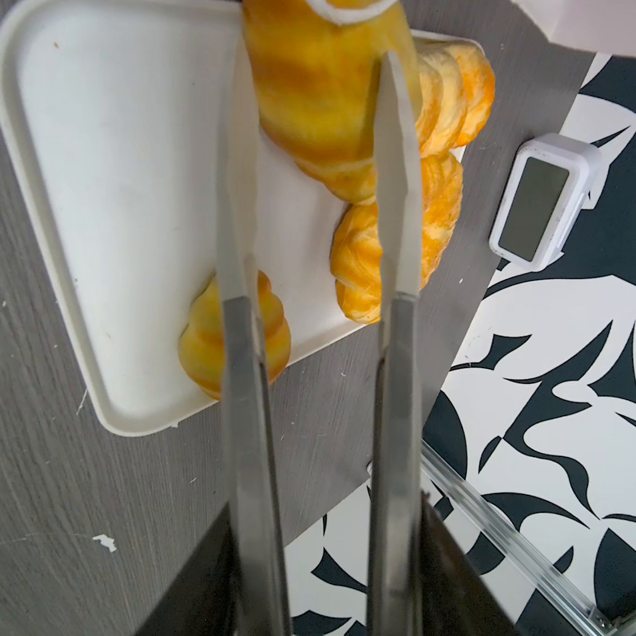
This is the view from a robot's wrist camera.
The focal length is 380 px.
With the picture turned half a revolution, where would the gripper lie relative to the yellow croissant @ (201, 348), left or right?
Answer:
Left
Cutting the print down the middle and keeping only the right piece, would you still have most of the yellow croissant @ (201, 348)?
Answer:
No
